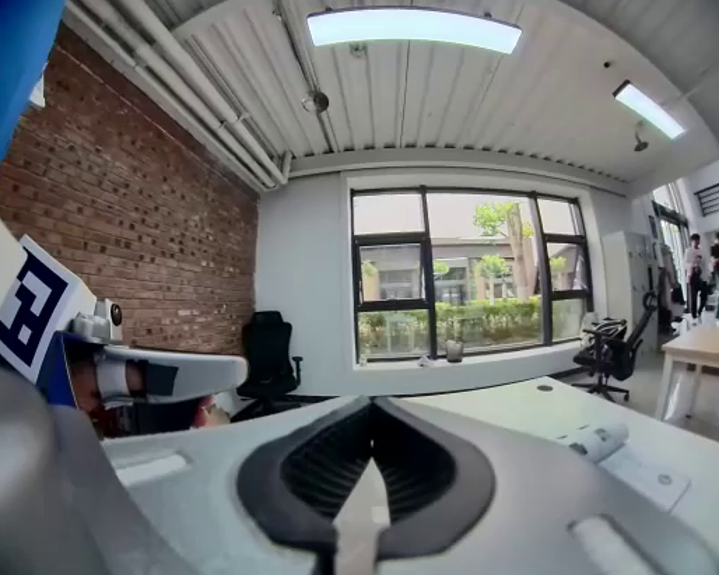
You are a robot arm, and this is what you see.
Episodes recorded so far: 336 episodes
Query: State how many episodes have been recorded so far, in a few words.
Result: 336 episodes
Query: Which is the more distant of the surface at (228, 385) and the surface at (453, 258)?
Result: the surface at (453, 258)
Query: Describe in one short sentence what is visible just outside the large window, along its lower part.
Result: A green hedge is just outside the window.
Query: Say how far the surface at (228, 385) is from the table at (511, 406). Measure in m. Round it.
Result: about 0.7 metres
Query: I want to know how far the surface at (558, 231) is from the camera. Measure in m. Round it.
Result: about 2.2 metres
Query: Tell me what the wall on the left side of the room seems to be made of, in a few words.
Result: Reddish-brown brick
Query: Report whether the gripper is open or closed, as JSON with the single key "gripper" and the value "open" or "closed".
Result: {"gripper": "closed"}
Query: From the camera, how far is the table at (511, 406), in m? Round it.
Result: about 0.5 metres
